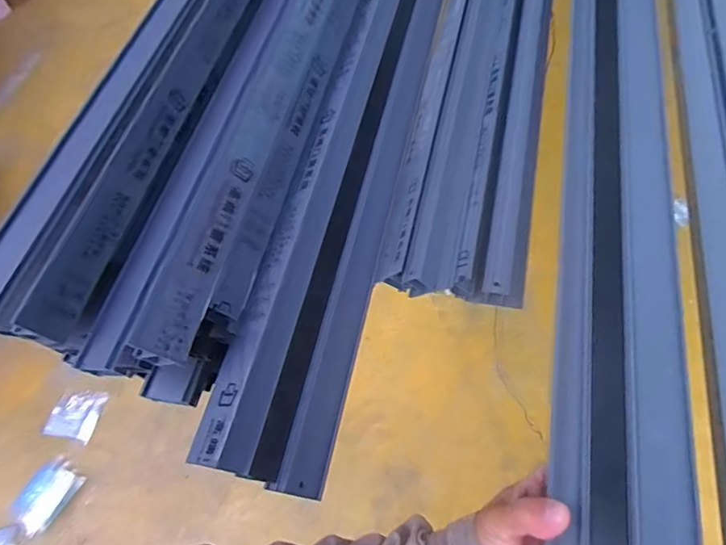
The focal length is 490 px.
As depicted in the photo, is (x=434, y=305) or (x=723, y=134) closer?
(x=723, y=134)

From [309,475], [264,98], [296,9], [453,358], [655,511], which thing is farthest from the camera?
[453,358]

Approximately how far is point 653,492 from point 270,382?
31.6cm

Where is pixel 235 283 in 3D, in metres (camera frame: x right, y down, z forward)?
(-0.112, 0.010, 0.450)

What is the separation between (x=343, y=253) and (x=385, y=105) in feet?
0.705

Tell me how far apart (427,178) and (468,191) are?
0.163 feet

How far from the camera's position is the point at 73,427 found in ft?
5.178

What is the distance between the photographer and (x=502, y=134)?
566 mm

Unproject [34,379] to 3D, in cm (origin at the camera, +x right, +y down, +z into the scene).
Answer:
(-100.7, 33.1, 163.7)

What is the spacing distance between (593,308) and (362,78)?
1.192 ft

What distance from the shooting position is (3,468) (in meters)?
1.541

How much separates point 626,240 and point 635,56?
0.925ft

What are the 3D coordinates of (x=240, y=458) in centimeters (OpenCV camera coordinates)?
(-9.2, 14.2, 38.9)

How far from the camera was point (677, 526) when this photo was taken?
34.3 centimetres

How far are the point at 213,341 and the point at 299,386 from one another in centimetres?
9.6

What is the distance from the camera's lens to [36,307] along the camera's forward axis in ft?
1.382

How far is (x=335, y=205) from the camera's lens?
511 mm

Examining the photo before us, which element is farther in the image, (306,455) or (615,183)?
(615,183)

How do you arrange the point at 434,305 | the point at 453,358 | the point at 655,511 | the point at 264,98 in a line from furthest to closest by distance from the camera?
1. the point at 434,305
2. the point at 453,358
3. the point at 264,98
4. the point at 655,511

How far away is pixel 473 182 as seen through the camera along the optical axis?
21.14 inches

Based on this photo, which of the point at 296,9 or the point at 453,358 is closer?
the point at 296,9

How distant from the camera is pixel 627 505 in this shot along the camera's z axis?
36.1 cm

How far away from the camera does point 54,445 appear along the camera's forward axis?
1.573 metres
